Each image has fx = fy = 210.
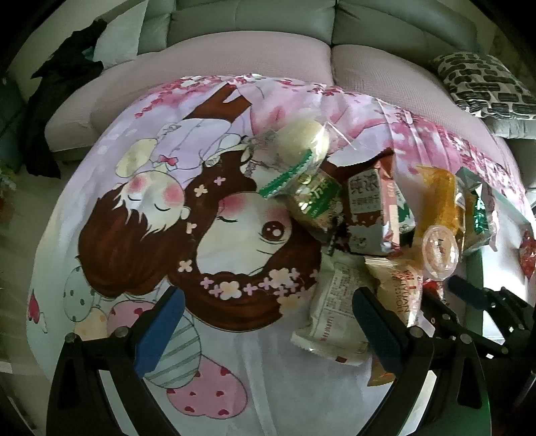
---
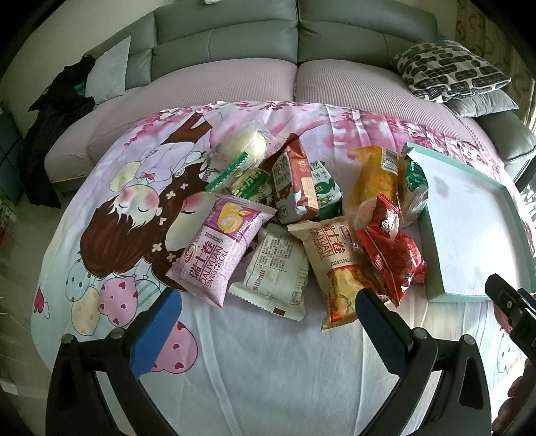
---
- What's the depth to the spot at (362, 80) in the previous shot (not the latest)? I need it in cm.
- Measured from the camera, the spot at (362, 80) in the previous shot (not the latest) is 33.8 centimeters away.
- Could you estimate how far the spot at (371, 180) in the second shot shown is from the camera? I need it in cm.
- The camera sees the spot at (371, 180) in the second shot shown at a depth of 19.1 centimeters.
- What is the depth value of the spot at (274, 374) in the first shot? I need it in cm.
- Seen from the camera, the spot at (274, 374) in the first shot lies at a depth of 13.0 centimeters.
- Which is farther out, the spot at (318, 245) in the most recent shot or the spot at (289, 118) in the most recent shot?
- Comparing the spot at (289, 118) in the most recent shot and the spot at (318, 245) in the most recent shot, the more distant object is the spot at (289, 118) in the most recent shot.
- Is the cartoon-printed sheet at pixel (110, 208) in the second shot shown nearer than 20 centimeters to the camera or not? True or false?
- False.
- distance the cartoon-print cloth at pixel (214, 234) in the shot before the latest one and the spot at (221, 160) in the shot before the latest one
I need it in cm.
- The direct distance between the cartoon-print cloth at pixel (214, 234) in the shot before the latest one and the spot at (221, 160) in the shot before the latest one works out to 8.4 centimeters.
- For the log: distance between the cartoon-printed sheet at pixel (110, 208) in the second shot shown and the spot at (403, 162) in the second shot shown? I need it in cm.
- The segment joining the cartoon-printed sheet at pixel (110, 208) in the second shot shown and the spot at (403, 162) in the second shot shown has a length of 39.6 centimeters.
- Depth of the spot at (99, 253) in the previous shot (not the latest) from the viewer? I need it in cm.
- The distance between the lens and the spot at (99, 253) in the previous shot (not the latest) is 16.2 centimeters.
